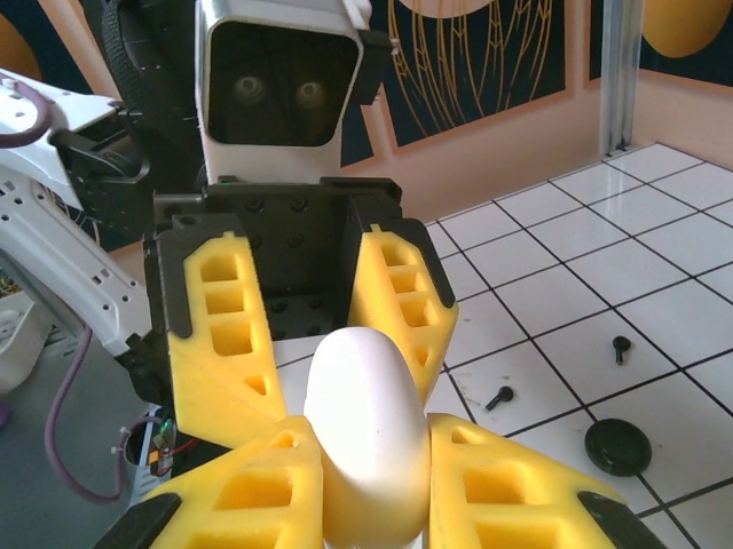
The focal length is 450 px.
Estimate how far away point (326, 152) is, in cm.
16.5
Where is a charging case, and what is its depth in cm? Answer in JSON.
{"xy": [367, 413], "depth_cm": 7.8}
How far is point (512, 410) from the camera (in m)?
0.44
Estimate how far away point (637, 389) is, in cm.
42.2
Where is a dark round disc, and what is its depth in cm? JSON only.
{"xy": [619, 445], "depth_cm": 36.8}
